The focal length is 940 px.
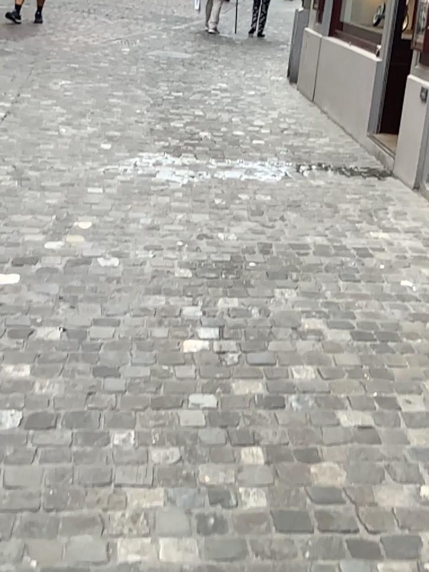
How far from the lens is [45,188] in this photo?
16.4ft

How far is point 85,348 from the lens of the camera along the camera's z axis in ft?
10.8

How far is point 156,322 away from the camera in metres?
3.55

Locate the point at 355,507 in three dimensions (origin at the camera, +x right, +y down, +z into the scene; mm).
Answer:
(366, 567, 2497)

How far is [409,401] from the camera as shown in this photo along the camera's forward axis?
10.1 ft

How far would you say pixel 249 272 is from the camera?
4107mm

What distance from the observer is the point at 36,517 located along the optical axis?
2.39m

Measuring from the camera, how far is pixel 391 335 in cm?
358

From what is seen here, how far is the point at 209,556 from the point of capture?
7.48 feet

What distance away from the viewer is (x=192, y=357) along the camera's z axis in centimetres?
328
